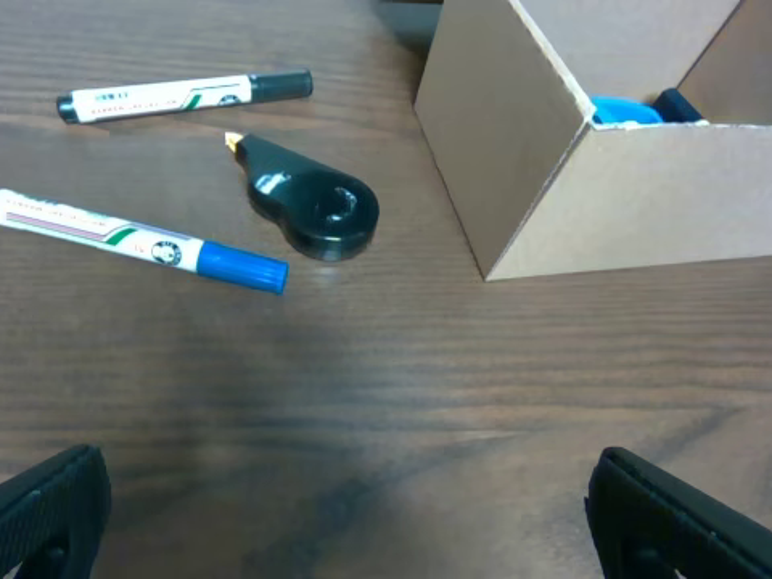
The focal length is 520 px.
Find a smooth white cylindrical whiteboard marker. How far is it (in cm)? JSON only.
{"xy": [92, 105], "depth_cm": 26.9}
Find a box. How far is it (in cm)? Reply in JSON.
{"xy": [586, 195], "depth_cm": 21.2}
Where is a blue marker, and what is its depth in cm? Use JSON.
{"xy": [28, 214], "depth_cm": 22.5}
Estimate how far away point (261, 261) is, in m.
0.230
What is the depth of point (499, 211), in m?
0.240
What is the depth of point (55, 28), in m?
0.322
